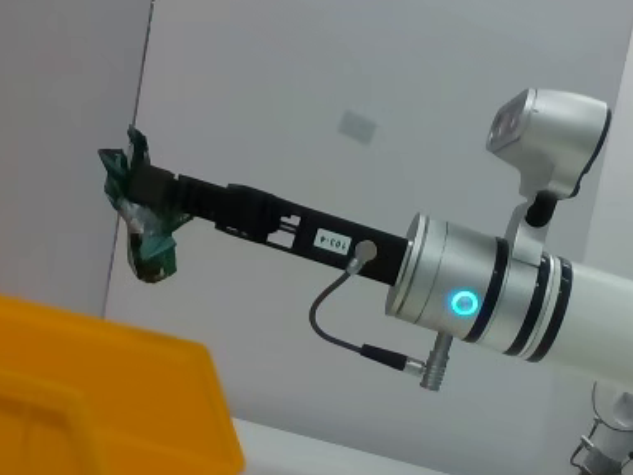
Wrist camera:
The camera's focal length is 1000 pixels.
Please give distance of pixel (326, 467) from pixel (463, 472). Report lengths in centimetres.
My estimate is 14.3 centimetres.

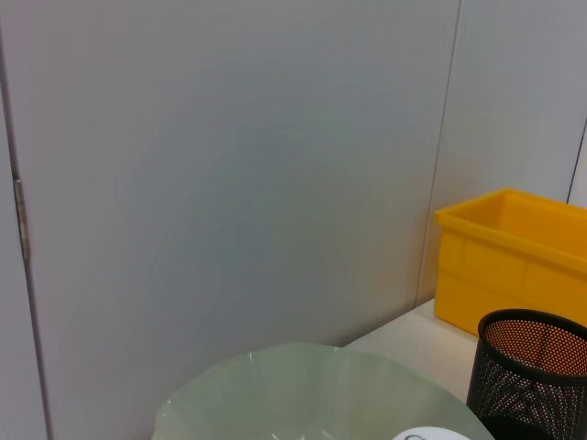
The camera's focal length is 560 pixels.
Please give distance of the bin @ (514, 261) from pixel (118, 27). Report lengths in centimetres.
My estimate is 38.7 centimetres.

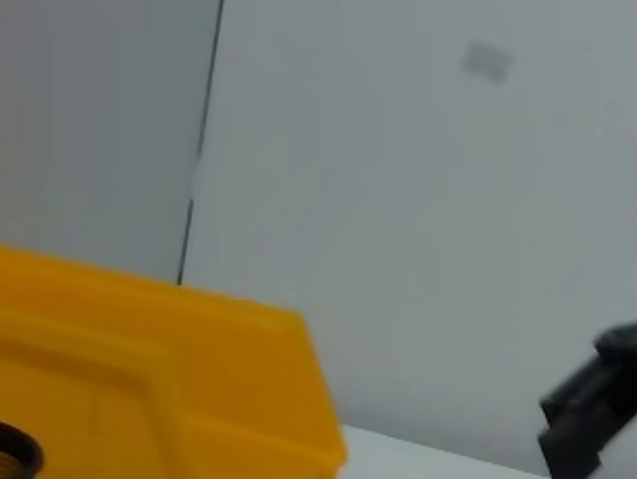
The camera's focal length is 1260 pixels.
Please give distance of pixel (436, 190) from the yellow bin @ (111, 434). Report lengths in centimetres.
My estimate is 45.6 centimetres.

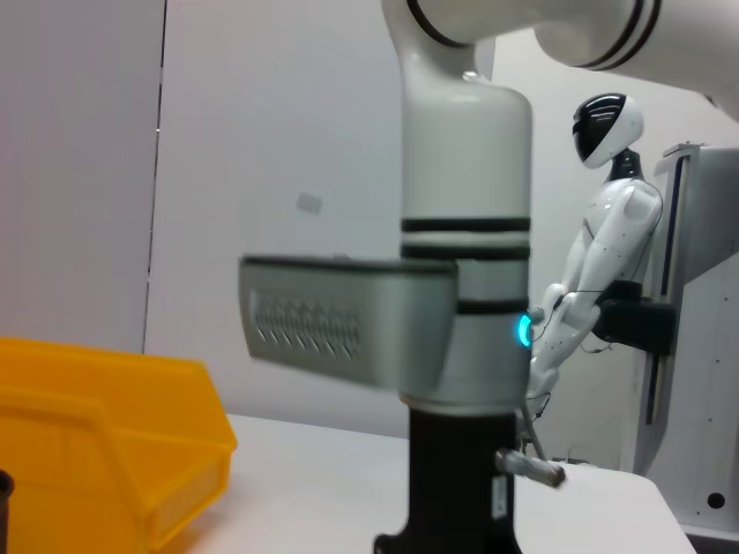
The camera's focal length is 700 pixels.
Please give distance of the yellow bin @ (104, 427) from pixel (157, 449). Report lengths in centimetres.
My estimate is 14.1 centimetres.

